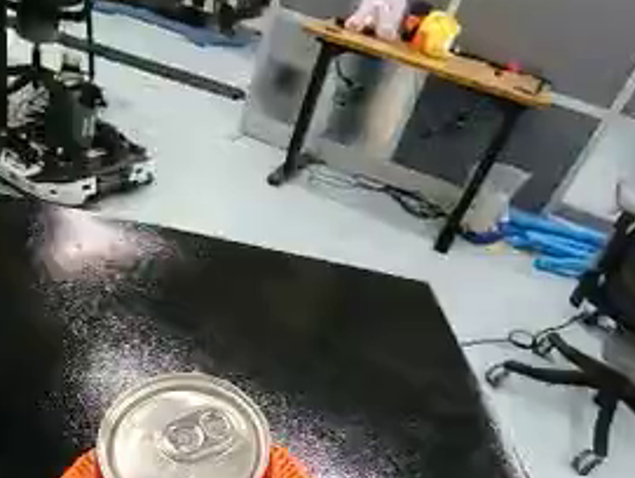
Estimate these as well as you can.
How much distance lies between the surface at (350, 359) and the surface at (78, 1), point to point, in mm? roughly 2879 mm
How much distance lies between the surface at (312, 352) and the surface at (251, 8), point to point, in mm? roughly 5983 mm
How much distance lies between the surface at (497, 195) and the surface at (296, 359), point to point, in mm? roughly 2826 mm
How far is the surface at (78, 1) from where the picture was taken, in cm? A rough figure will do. It's about 280 cm away.
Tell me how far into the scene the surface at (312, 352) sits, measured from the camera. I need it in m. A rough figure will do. About 0.46 m from the camera.
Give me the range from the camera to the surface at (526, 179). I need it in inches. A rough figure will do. Maybe 123 in.
